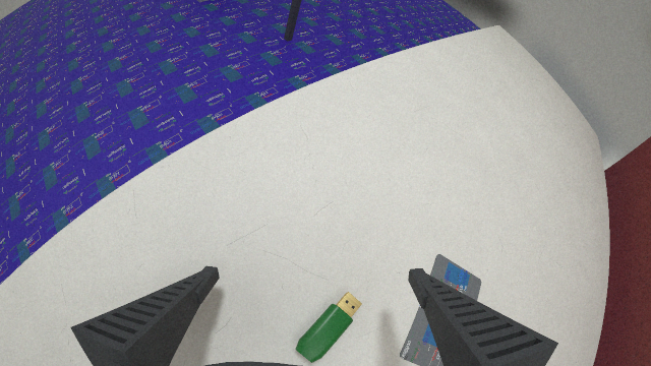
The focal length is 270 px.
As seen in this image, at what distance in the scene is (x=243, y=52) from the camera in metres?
1.425

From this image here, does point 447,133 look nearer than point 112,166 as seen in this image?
Yes

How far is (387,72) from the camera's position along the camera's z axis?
28.7cm

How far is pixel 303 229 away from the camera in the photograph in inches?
6.89

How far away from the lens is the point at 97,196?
2.720ft

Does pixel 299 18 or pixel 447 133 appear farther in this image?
pixel 299 18

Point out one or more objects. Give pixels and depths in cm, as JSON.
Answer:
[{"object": "USB stick", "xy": [328, 328], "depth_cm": 13.9}, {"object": "card", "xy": [419, 330], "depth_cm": 16.0}]

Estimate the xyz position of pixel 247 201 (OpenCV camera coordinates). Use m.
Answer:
(-0.052, 0.013, 0.173)

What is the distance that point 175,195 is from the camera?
6.31 inches

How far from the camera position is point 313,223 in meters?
0.179

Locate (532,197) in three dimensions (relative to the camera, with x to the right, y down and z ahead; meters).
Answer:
(0.261, 0.019, 0.266)

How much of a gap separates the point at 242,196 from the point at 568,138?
65.2 centimetres

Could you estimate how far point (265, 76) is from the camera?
1.368m

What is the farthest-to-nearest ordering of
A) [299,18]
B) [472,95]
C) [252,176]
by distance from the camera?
[299,18] → [472,95] → [252,176]

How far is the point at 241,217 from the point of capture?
0.549 ft

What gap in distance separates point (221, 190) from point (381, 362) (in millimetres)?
157

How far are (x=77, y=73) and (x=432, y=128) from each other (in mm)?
1926

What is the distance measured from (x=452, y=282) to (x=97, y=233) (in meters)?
0.262
